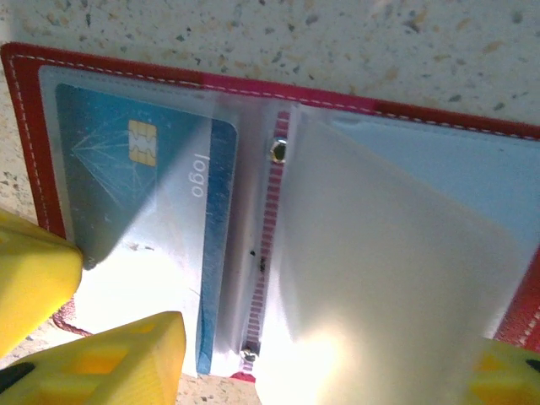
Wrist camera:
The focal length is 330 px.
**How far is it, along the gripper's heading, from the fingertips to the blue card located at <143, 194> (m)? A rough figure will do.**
About 0.02 meters.

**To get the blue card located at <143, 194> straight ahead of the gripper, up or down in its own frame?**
Up.

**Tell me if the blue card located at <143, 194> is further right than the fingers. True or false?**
False.

